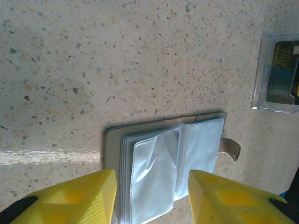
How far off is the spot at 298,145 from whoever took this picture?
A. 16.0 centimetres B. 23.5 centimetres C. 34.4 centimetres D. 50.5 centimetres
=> D. 50.5 centimetres
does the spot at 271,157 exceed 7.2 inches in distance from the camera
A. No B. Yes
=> B. Yes
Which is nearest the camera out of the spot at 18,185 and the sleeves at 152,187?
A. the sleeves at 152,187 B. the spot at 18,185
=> B. the spot at 18,185
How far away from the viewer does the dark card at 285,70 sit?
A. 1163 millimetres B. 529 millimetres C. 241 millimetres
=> C. 241 millimetres
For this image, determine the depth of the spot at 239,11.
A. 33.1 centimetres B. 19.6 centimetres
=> B. 19.6 centimetres
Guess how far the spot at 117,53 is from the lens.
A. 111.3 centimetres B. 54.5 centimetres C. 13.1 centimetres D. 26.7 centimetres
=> C. 13.1 centimetres
